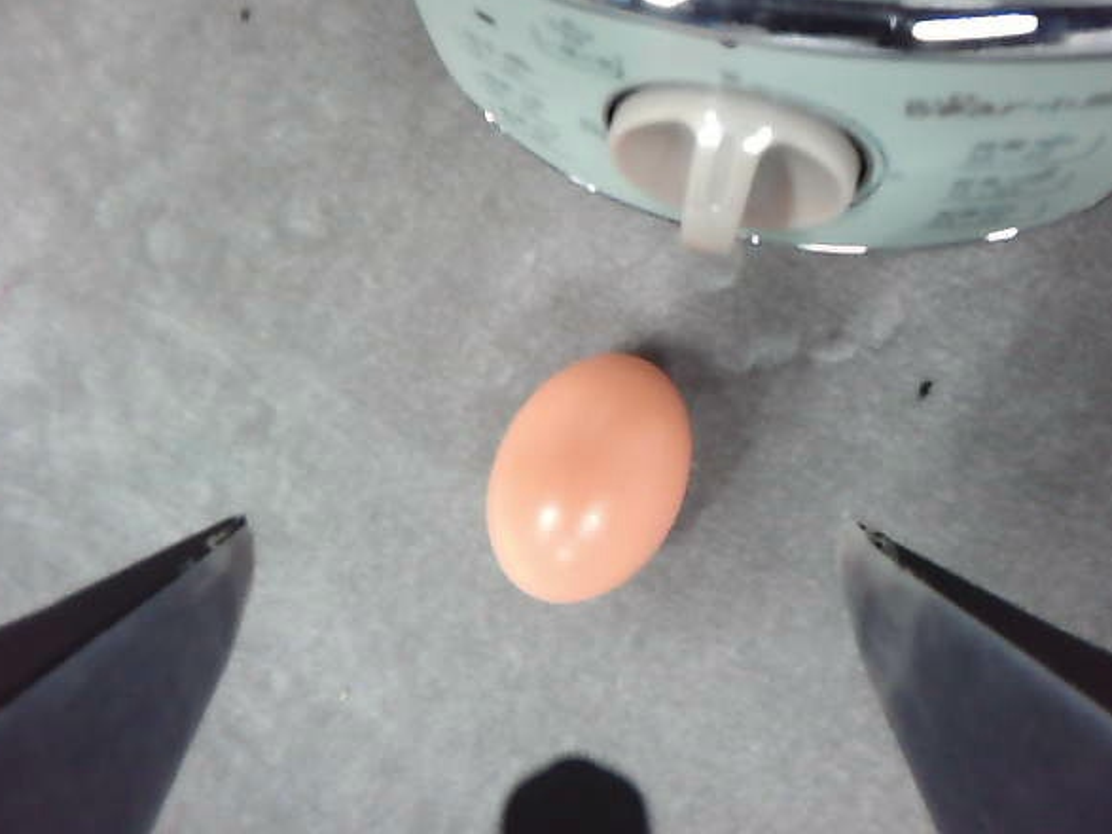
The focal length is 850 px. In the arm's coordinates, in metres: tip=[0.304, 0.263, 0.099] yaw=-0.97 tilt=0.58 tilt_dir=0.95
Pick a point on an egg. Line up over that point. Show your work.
Egg: pixel (590, 480)
Spot straight below the gripper: (611, 537)
Error right in the picture ≈ -0.004 m
Error up in the picture ≈ 0.012 m
Picture right, in the arm's axes = (cos(yaw), sin(yaw)) = (cos(-0.97), sin(-0.97)) = (0.565, -0.825)
Picture up, in the arm's axes = (-sin(yaw), cos(yaw)) = (0.825, 0.565)
Move = error right × picture right + error up × picture up = -0.004 × (0.565, -0.825) + 0.012 × (0.825, 0.565) = (0.008, 0.010) m
Goal = tip + move = (0.304, 0.263) + (0.008, 0.010) = (0.312, 0.273) m
Length of the move = √(0.008² + 0.010²) = 0.013 m
Lined up before moving (within 0.02 m)? 0.013 < 0.02, so yes
